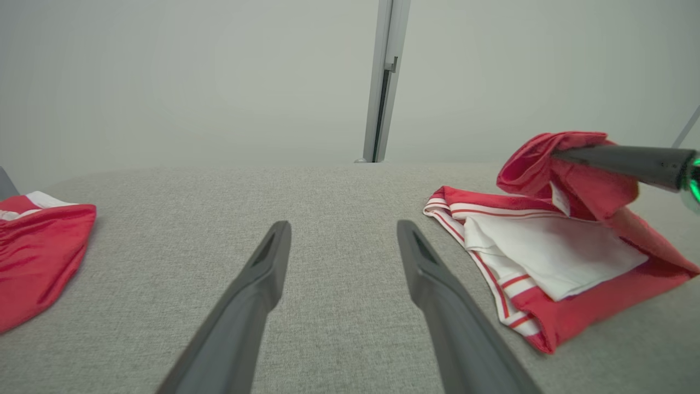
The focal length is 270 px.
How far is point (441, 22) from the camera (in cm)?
60.9
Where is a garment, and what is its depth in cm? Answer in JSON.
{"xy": [567, 189], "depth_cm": 23.1}
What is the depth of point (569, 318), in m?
0.186
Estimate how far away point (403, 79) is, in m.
0.669
